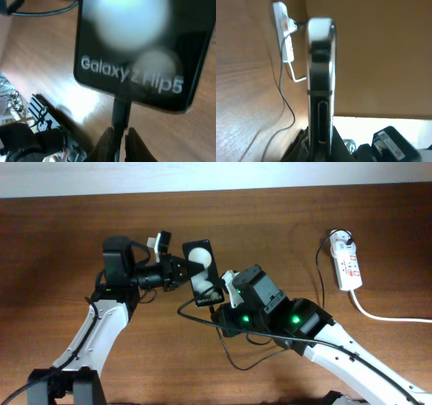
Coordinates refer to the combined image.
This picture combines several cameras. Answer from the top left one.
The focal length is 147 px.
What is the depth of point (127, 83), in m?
0.077
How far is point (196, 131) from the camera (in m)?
0.257
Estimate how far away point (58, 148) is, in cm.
36.0
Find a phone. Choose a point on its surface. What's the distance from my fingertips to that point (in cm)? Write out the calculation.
Where the fingertips would meet: at (122, 134), depth ≈ 9.5 cm
Phone: at (136, 49), depth ≈ 7.2 cm
Forward = object depth − fingertip depth = 7.2 − 9.5 = -2.3 cm
Right of the fingertips ≈ 0.7 cm
Down from the fingertips ≈ -5.0 cm
Distance = √(forward² + right² + down²) = √((-2.3)² + 0.7² + (-5.0)²) = 5.5 cm
